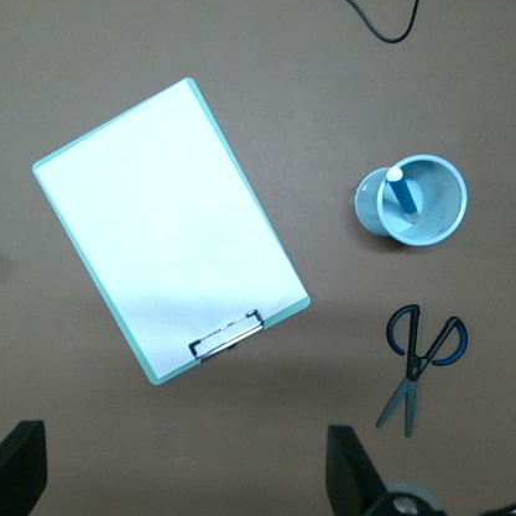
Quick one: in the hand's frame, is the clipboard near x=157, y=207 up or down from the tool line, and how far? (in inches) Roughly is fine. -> 3 up
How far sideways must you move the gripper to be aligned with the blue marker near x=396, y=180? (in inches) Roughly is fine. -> 7 to the right
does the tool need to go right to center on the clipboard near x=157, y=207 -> No.
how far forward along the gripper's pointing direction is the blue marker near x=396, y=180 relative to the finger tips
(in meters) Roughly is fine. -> 0.30
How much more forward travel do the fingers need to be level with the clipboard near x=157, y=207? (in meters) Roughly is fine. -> 0.43
